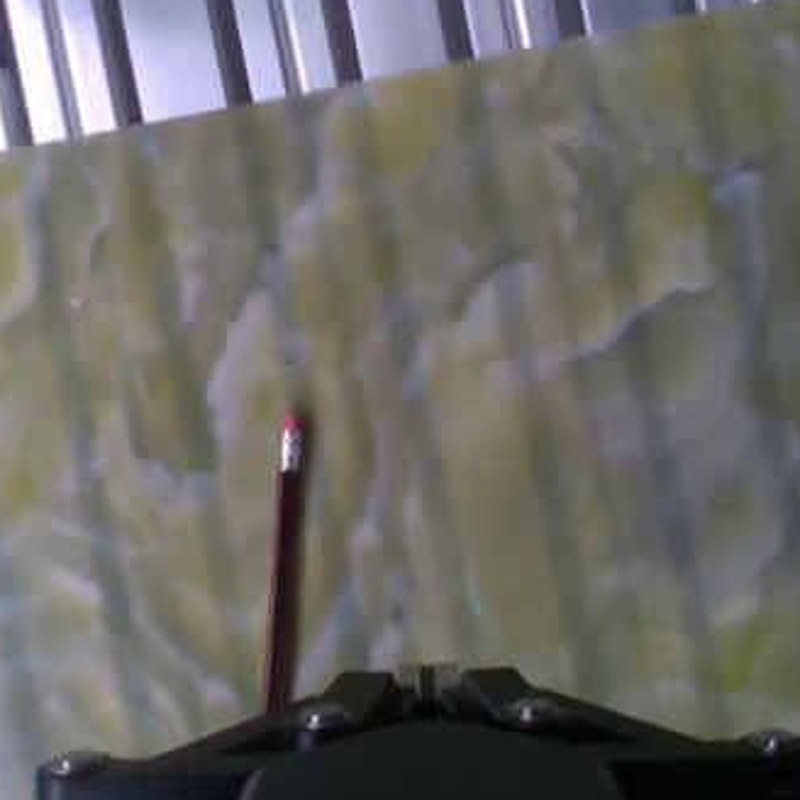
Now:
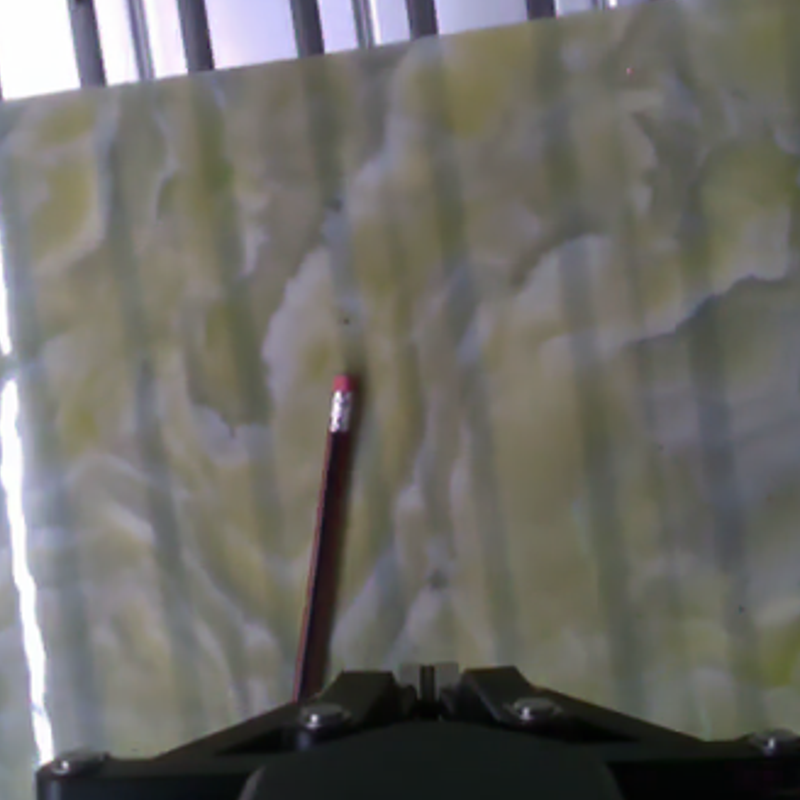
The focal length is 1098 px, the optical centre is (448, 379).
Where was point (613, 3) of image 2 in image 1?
[527, 44]
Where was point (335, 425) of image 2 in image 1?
[285, 465]
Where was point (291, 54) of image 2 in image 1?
[220, 106]
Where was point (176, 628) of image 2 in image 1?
[130, 690]
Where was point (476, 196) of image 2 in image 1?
[410, 231]
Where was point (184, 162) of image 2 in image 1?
[117, 215]
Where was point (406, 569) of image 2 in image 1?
[365, 605]
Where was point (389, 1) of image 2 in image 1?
[313, 52]
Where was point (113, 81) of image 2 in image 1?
[40, 141]
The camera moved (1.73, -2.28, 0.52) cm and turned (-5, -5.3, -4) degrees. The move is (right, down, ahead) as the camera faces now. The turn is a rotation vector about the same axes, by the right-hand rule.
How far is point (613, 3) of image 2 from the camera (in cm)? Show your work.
In image 1: (527, 44)
Lens distortion: small
With the camera's turn undone = (527, 44) rotated by (5, 5.3, 4) degrees = (662, -58)
Parallax in y = -58 − 3 = -61 px
Pixels from centre = -58 − 379 = -437 px
Depth = (focal length × move down − pixels from centre × move ahead) ÷ parallax = (1098 × (-2.28) − (-437) × 0.52) ÷ (-61) = (-2503.44 − (-227.24)) ÷ (-61) = -2276.2 ÷ (-61) = 37.3 cm
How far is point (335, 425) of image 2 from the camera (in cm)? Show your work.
In image 1: (285, 465)
Lens distortion: small
With the camera's turn undone = (285, 465) rotated by (5, 5.3, 4) degrees = (386, 361)
Parallax in y = 361 − 425 = -64 px
Pixels from centre = 361 − 379 = -18 px
Depth = (focal length × move down − pixels from centre × move ahead) ÷ parallax = (1098 × (-2.28) − (-18) × 0.52) ÷ (-64) = (-2503.44 − (-9.36)) ÷ (-64) = -2494.08 ÷ (-64) = 39.0 cm
